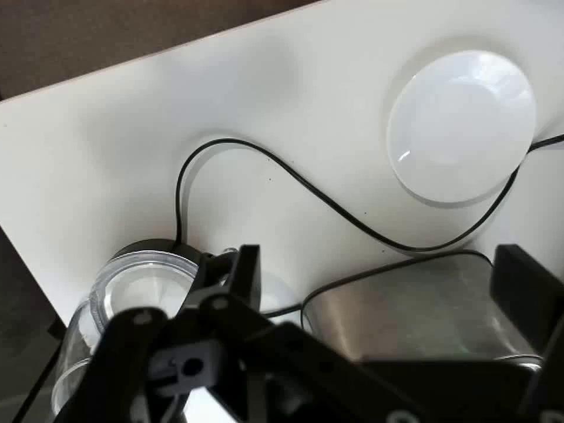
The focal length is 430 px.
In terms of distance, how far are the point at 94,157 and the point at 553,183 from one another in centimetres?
54.2

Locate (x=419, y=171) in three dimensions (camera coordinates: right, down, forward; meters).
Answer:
(0.162, -0.047, 0.502)

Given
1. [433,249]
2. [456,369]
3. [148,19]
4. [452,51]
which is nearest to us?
[456,369]

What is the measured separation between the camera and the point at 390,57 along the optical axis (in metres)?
0.454

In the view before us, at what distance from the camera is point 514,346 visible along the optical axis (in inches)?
16.21

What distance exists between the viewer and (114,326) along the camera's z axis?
106 millimetres

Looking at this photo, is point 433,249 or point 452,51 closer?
point 452,51

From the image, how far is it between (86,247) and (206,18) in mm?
708

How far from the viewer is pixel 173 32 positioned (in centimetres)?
104.4

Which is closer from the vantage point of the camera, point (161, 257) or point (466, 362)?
point (466, 362)

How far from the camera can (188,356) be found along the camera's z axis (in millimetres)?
113

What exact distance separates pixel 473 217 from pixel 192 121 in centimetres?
35.9

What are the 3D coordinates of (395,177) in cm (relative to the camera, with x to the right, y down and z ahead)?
(13.5, -4.1, 50.8)

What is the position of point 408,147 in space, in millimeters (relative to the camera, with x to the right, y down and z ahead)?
(144, -74, 489)

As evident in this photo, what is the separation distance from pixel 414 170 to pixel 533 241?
0.199 m

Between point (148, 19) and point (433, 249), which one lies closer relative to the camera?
point (433, 249)

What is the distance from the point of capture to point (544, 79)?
46.6 centimetres

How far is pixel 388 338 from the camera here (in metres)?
0.451

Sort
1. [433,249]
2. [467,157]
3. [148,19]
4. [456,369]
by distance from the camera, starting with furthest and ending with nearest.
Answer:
[148,19] > [433,249] > [467,157] > [456,369]

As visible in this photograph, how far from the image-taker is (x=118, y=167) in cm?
49.4

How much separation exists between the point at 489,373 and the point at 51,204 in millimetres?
524

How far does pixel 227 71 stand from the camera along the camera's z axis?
457 millimetres

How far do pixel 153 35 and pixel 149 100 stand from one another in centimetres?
67.6
